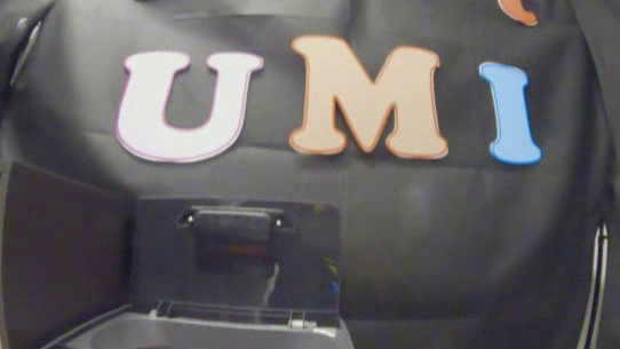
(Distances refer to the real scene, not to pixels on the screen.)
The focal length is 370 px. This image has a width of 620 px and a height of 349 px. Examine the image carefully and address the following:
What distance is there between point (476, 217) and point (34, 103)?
1031mm

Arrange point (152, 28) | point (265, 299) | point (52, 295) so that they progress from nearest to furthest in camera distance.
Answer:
point (52, 295), point (265, 299), point (152, 28)

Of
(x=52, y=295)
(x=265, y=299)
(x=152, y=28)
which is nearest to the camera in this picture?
(x=52, y=295)

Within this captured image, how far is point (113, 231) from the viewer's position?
1.873 ft

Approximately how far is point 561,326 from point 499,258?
1.212ft

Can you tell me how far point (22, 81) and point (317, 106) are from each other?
724 mm

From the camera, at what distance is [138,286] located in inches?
22.80

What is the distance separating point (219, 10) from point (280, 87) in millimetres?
308

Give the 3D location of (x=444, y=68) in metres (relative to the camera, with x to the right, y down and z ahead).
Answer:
(0.316, -0.299, 0.828)

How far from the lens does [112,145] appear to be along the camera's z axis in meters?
0.683

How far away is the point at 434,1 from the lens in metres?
0.906

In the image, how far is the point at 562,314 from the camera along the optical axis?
0.766 m

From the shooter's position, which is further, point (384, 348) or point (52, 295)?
point (384, 348)

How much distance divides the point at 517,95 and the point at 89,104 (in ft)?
3.323

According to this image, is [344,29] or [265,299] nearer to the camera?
[265,299]

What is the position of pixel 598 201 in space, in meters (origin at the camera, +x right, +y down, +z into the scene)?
(0.818, 0.068, 0.834)

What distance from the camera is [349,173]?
73.2 centimetres

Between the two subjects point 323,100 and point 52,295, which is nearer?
point 52,295

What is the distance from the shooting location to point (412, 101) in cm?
78.4

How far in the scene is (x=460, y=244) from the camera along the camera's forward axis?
721 mm

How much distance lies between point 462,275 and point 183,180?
602 mm

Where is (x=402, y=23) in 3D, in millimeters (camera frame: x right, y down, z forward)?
(224, -441, 855)

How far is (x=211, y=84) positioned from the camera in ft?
2.509
